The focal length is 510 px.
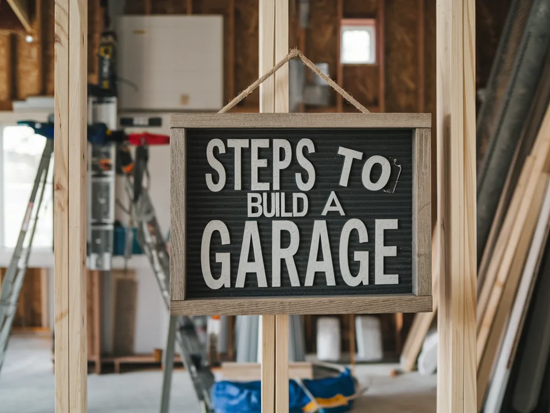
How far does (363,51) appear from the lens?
456 cm

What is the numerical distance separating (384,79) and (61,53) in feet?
12.5

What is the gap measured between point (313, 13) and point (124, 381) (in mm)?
3447

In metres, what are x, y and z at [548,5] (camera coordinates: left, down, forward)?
(-1.58, -1.15, 2.89)

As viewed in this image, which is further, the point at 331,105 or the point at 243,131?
the point at 331,105

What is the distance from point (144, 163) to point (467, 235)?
8.50ft

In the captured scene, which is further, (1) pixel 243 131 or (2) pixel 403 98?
(2) pixel 403 98

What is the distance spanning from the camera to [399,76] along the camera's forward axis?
4.56 metres

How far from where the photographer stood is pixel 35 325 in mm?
4793

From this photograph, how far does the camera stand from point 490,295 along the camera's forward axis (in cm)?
272

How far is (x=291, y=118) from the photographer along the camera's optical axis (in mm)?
948

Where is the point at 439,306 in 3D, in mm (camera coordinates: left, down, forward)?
(-346, 211, 1064)

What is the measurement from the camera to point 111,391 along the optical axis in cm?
367

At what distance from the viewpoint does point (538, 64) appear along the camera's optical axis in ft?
9.47

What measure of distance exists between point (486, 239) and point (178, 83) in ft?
8.94

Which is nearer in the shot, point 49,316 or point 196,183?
point 196,183

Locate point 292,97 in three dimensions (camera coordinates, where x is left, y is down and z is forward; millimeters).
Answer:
(-143, -888, 4138)

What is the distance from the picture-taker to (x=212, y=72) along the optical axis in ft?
14.1

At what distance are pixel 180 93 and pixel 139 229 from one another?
156cm

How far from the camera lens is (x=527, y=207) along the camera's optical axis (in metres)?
2.60

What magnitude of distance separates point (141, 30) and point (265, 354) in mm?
3886
